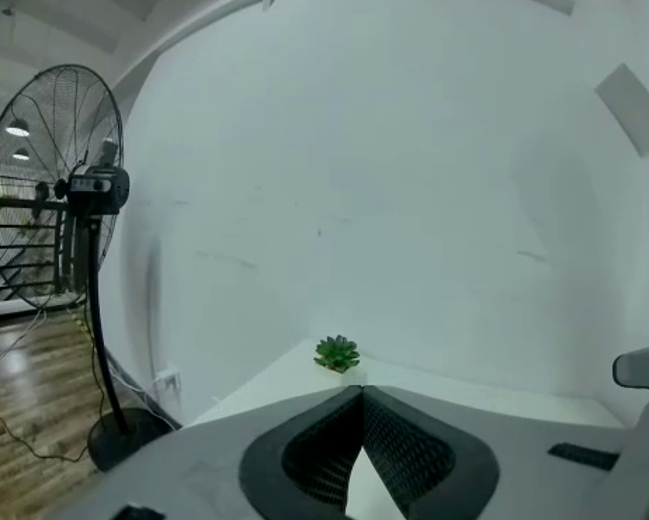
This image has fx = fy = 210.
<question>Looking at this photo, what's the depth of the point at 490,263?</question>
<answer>344 millimeters</answer>
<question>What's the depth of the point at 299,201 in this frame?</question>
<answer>505 millimeters</answer>
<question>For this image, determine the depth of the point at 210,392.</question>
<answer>625 millimeters</answer>
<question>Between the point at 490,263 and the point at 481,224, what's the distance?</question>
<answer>82 millimeters</answer>
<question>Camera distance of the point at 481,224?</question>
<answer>354 millimeters</answer>
